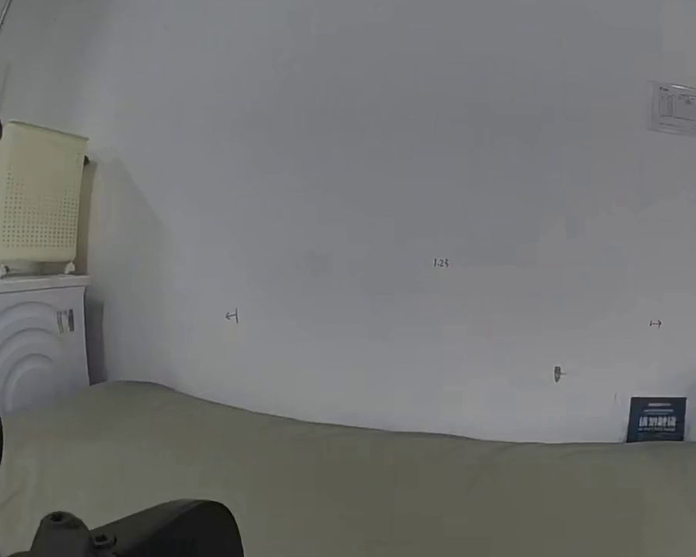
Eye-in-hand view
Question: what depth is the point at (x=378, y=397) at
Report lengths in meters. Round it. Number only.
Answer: 1.2

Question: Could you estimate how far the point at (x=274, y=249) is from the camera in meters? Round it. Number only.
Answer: 1.3

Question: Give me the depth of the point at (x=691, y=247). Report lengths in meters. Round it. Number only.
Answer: 0.9

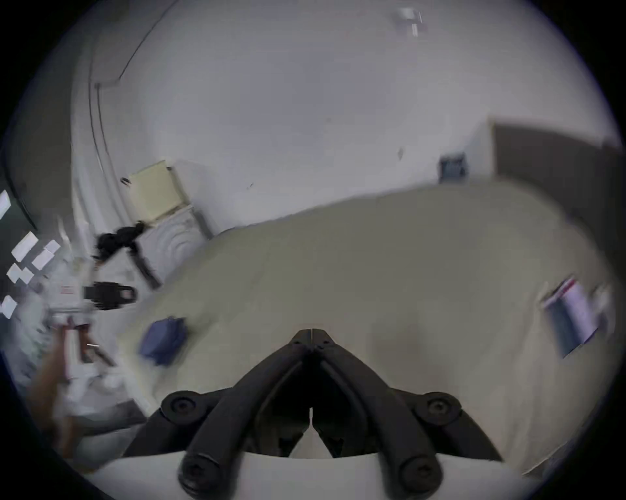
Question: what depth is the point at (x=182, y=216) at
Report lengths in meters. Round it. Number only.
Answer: 1.1

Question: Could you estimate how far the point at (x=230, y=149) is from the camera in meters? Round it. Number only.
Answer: 0.8

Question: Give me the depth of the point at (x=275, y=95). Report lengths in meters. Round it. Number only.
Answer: 0.6

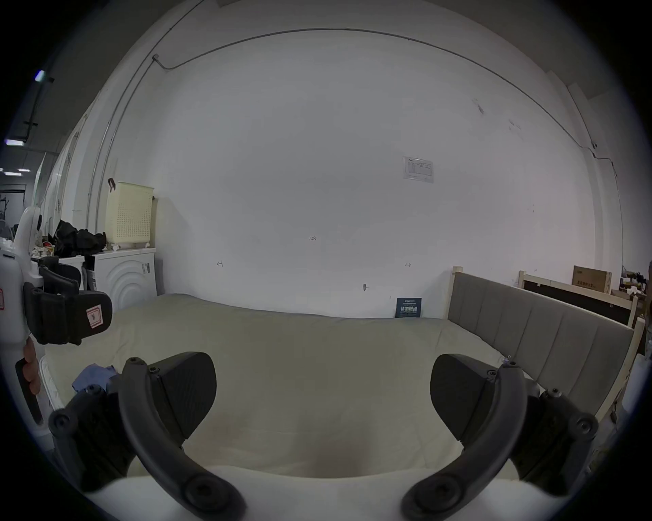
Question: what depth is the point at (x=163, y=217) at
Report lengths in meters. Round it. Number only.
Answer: 1.2

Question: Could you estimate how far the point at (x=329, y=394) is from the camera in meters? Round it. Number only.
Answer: 0.5

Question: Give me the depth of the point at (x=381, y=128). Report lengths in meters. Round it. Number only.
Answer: 1.1

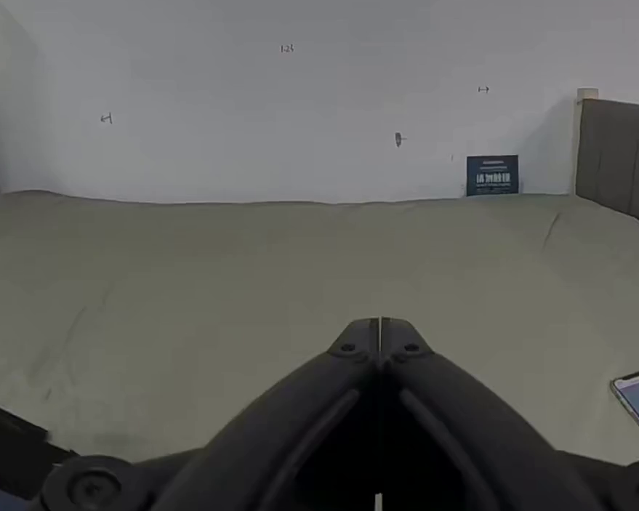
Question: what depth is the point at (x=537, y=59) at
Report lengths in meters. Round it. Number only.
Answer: 1.1

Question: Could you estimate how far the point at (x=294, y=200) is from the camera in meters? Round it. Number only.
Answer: 1.3

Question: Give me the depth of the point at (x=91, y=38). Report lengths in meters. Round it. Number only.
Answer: 1.1

